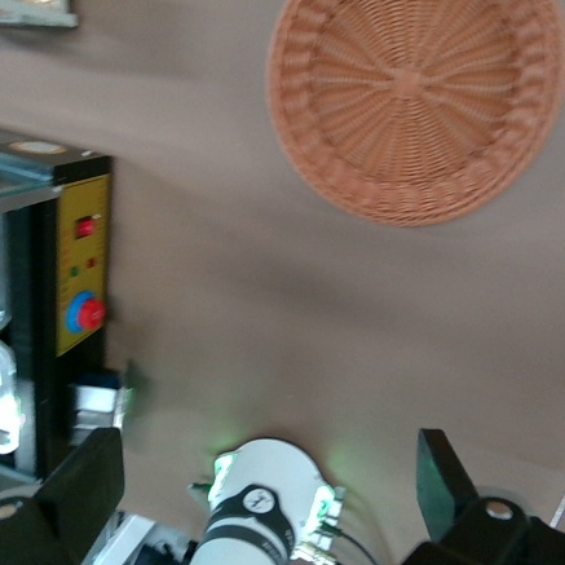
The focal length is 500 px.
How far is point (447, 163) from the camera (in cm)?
55.6
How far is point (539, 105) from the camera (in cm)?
48.7
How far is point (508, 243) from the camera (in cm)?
58.2
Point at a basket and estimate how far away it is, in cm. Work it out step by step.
Location: (418, 69)
Edges: (269, 92), (561, 92)
Span in pixels = 561 - 269 = 292 px
Physical span ≈ 28.8 cm
Distance = focal length · physical span / span in pixels = 500 · 28.8 / 292 = 49.3 cm
